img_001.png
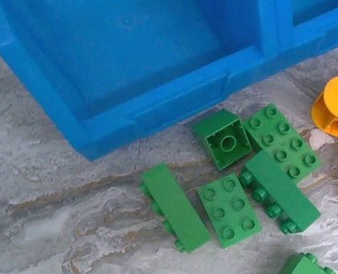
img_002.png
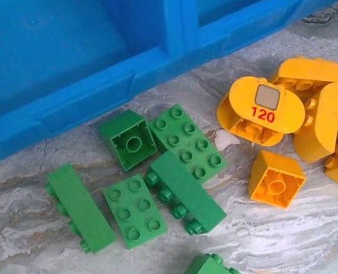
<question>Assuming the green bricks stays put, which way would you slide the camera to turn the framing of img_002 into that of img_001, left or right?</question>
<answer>Left</answer>
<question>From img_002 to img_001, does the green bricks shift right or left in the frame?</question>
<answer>Right</answer>
